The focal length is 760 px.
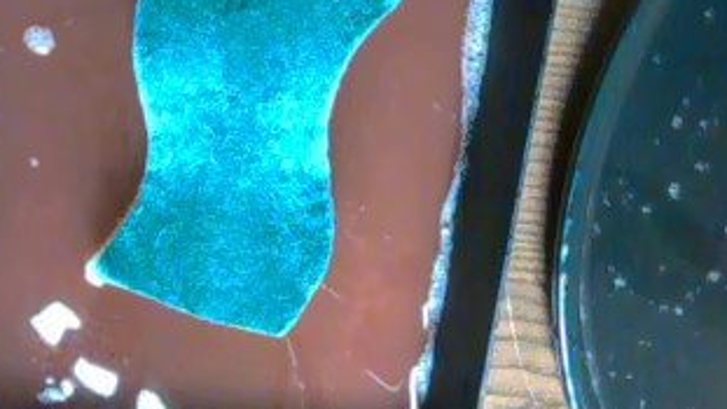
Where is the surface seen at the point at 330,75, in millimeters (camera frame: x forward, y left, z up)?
(224, 10, 38)

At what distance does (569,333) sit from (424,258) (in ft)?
0.201

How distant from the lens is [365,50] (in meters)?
0.247

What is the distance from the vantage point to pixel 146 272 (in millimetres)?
224

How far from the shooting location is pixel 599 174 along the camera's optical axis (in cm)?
27.2

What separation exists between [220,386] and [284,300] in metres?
0.054

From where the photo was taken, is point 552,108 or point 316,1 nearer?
point 316,1

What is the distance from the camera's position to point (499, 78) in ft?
0.822

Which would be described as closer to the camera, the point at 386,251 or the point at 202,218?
the point at 202,218

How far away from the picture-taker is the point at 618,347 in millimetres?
291

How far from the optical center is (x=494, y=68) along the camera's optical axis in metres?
0.252

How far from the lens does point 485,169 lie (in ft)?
0.839

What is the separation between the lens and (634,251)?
0.283 m

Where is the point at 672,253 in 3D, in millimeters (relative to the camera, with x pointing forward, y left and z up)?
(287, -109, -18)

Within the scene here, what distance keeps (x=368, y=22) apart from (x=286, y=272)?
0.078 m

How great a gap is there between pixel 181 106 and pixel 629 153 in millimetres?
155

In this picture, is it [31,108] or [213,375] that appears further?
[213,375]

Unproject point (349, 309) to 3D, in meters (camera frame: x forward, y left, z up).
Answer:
(0.269, 0.006, -0.037)

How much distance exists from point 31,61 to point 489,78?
0.146 m

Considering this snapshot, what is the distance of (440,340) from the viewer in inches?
10.84

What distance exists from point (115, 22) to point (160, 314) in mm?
98
